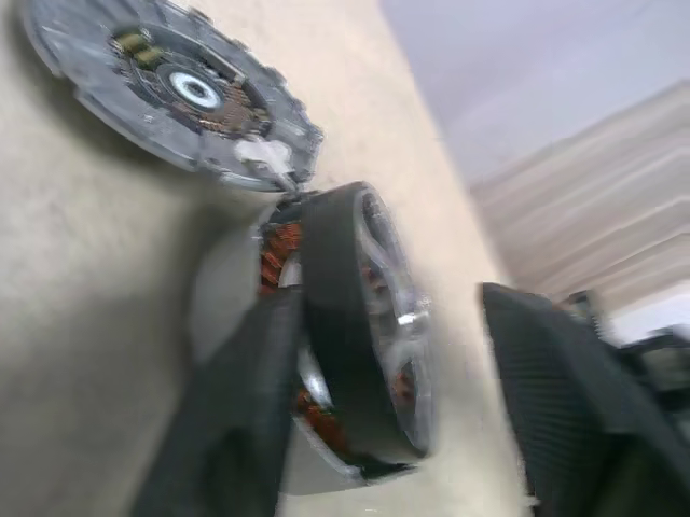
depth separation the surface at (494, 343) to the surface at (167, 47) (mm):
50
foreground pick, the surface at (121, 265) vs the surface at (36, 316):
surface at (36, 316)
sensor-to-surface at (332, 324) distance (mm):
101
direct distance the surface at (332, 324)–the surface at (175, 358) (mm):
44
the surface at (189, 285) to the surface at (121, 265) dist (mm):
20
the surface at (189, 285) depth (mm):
125
